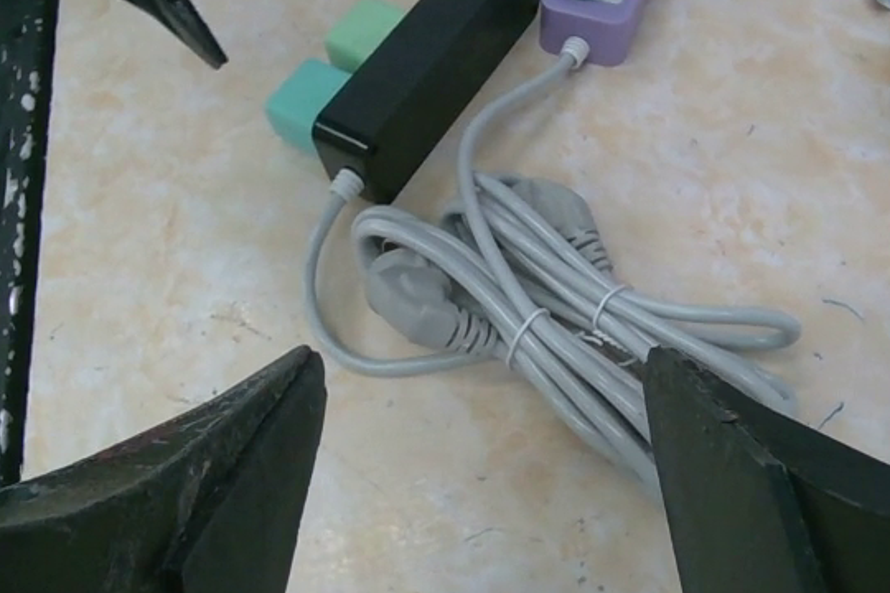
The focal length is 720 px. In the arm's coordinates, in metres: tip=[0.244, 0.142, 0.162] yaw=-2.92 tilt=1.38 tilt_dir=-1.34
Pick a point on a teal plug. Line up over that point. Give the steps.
Teal plug: at (299, 99)
Spot straight below the gripper: (496, 509)
Offset right in the picture ≈ -0.098 m
Offset up in the picture ≈ 0.189 m
Picture right, in the arm's axes = (cos(yaw), sin(yaw)) = (cos(-2.92), sin(-2.92)) = (-0.976, -0.220)
Picture up, in the arm's axes = (-sin(yaw), cos(yaw)) = (0.220, -0.976)
Move = offset right * picture right + offset up * picture up = -0.098 * (-0.976, -0.220) + 0.189 * (0.220, -0.976) = (0.137, -0.163) m
New position = tip + move = (0.244, 0.142) + (0.137, -0.163) = (0.381, -0.021) m
Length of the move = sqrt(0.137^2 + (-0.163)^2) = 0.213 m
Lined up to begin with (within 0.02 m)? 0.213 >= 0.02, so no
